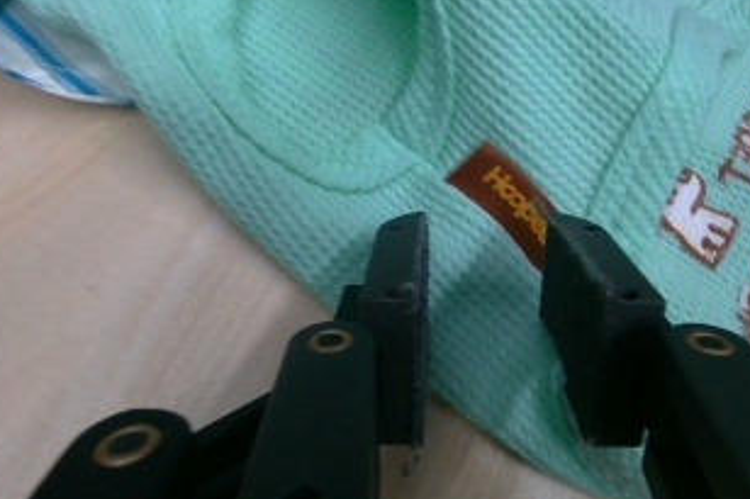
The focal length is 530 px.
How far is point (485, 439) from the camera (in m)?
0.099
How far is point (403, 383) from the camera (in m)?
0.071
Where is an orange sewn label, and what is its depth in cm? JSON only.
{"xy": [507, 195], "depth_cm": 10.2}
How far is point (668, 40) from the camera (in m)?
0.116
